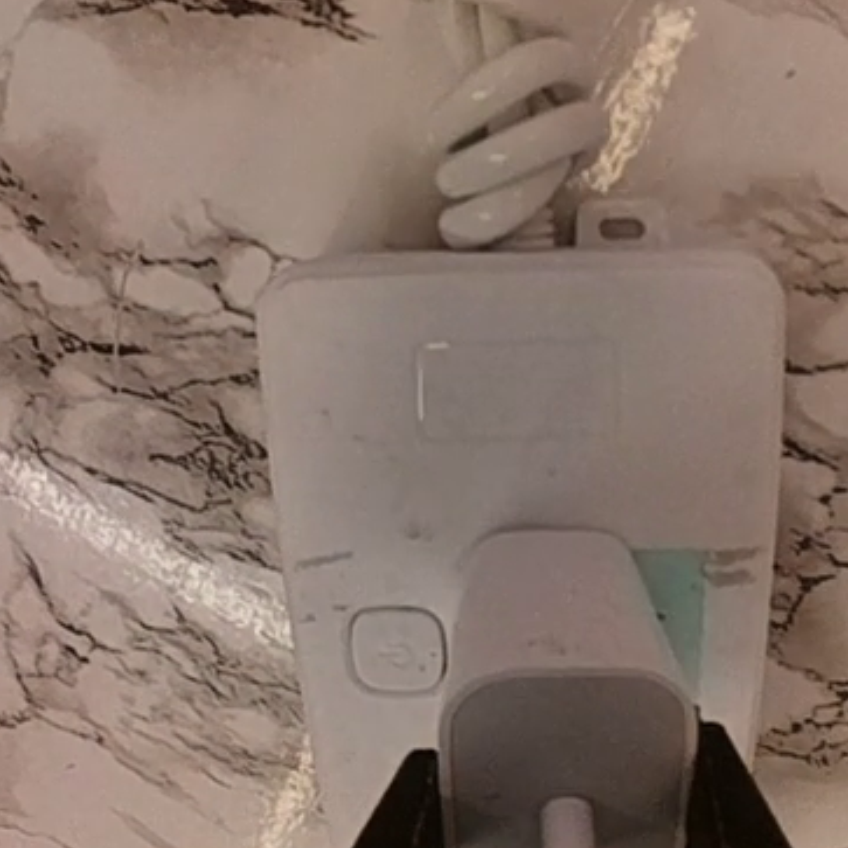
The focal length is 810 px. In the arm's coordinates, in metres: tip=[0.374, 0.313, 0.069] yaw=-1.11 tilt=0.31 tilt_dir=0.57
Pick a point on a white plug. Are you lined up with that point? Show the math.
White plug: pixel (566, 671)
Going straight down, the gripper lands at: (544, 781)
Gap right in the picture ≈ 0.003 m
Gap up in the picture ≈ 0.023 m
Picture right, in the arm's axes = (cos(yaw), sin(yaw)) = (cos(-1.11), sin(-1.11)) = (0.445, -0.896)
Picture up, in the arm's axes = (-sin(yaw), cos(yaw)) = (0.896, 0.445)
Move = gap right × picture right + gap up × picture up = 0.003 × (0.445, -0.896) + 0.023 × (0.896, 0.445) = (0.022, 0.008) m
New position = tip + move = (0.374, 0.313) + (0.022, 0.008) = (0.396, 0.321) m
Distance to move = √(0.022² + 0.008²) = 0.023 m
Lined up (within 0.02 m)? 0.023 ≥ 0.02, so no
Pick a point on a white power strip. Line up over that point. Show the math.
White power strip: pixel (519, 379)
Going straight down, the gripper lands at: (544, 781)
Gap right in the picture ≈ -0.004 m
Gap up in the picture ≈ 0.046 m
Picture right, in the arm's axes = (cos(yaw), sin(yaw)) = (cos(-1.11), sin(-1.11)) = (0.445, -0.896)
Picture up, in the arm's axes = (-sin(yaw), cos(yaw)) = (0.896, 0.445)
Move = gap right × picture right + gap up × picture up = -0.004 × (0.445, -0.896) + 0.046 × (0.896, 0.445) = (0.039, 0.024) m
New position = tip + move = (0.374, 0.313) + (0.039, 0.024) = (0.413, 0.337) m
Distance to move = √(0.039² + 0.024²) = 0.046 m
Lined up already (within 0.02 m)? 0.046 ≥ 0.02, so no
